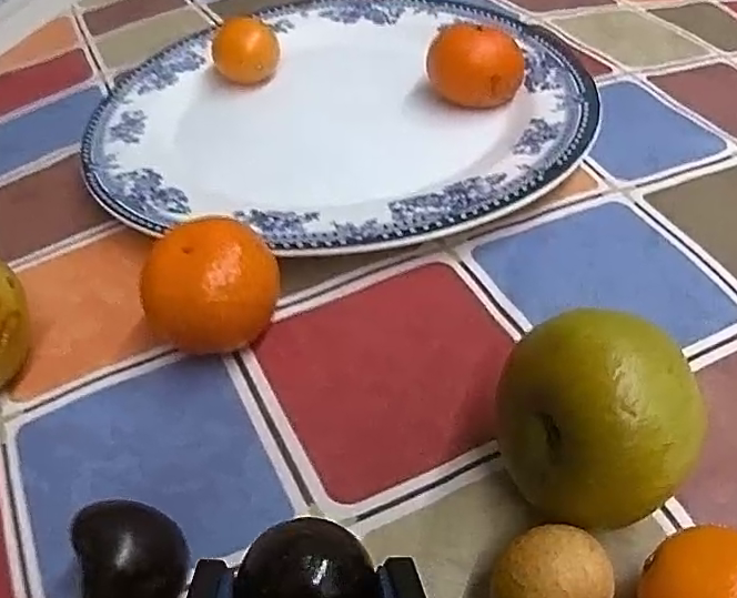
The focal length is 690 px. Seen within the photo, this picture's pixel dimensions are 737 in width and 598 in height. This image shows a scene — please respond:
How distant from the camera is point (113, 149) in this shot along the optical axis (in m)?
0.269

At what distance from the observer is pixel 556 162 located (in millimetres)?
233

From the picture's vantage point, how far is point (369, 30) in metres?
0.342

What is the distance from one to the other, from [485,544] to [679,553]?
47 millimetres

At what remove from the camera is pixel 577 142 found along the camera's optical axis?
240mm

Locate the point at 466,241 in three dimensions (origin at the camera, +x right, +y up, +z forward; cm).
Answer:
(3.3, 2.0, 22.7)

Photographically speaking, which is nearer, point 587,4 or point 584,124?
point 584,124

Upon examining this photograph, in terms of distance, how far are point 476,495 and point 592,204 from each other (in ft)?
0.412

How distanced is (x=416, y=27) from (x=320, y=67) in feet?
0.194

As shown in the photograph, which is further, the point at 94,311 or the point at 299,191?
the point at 299,191

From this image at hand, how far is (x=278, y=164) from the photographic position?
0.858 ft

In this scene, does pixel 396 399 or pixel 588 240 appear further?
pixel 588 240

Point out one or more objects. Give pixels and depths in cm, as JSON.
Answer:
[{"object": "green apple", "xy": [601, 416], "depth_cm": 12.8}, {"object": "dark plum", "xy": [304, 589], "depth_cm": 10.4}, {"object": "orange", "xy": [715, 596], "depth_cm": 11.5}, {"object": "blue-rimmed white plate", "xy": [558, 135], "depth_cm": 24.8}]

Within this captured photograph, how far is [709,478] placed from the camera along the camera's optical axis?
15.9cm

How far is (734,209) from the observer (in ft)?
0.773

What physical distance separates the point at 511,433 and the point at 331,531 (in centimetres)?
5.5

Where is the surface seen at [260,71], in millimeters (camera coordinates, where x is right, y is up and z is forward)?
(-48, 107, 305)

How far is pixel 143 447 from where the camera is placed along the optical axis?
17.7 centimetres
